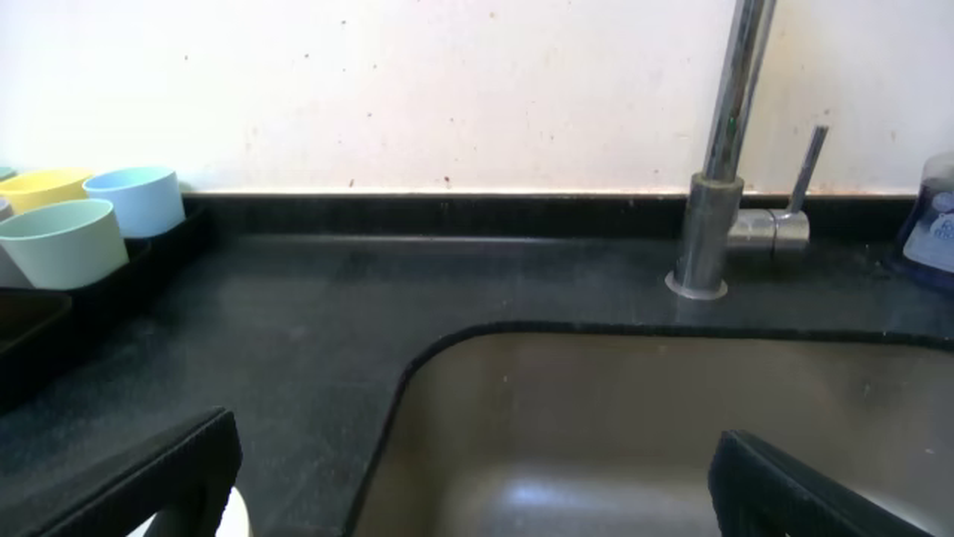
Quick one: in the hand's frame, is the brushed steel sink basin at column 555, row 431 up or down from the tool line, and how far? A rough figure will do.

The gripper should go 23 cm down.

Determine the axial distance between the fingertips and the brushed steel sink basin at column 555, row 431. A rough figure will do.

Around 23 cm forward.

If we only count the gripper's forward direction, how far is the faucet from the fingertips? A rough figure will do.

Still 27 cm.

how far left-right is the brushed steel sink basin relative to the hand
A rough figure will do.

6 cm to the right or so.

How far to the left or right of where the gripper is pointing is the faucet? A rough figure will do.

Maybe 18 cm to the right.

